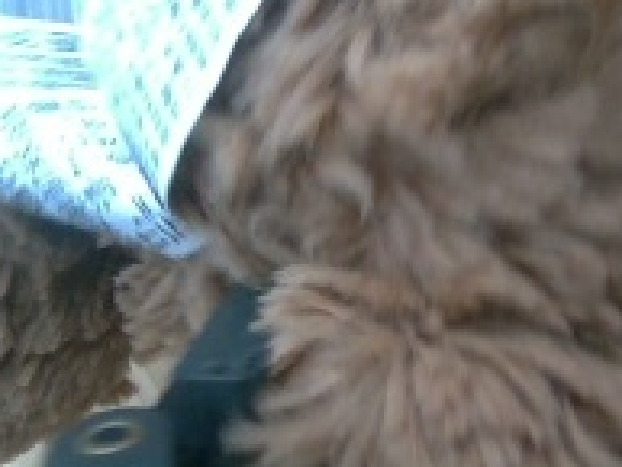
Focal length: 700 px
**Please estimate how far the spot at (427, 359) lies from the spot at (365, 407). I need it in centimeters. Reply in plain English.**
The segment joining the spot at (427, 359) and the spot at (365, 407) has a length of 0.8 centimetres.

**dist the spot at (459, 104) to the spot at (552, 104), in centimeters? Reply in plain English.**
The actual distance between the spot at (459, 104) and the spot at (552, 104) is close to 1.0 centimetres.

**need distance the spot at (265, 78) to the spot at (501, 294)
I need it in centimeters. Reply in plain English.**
Measured in 3D, the distance from the spot at (265, 78) to the spot at (501, 294) is 3.8 centimetres.

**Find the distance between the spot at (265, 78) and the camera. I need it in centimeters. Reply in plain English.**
The distance from the camera to the spot at (265, 78) is 8.7 centimetres.

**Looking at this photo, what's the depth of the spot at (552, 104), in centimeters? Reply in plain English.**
From the viewpoint of this photo, the spot at (552, 104) is 7.2 centimetres away.

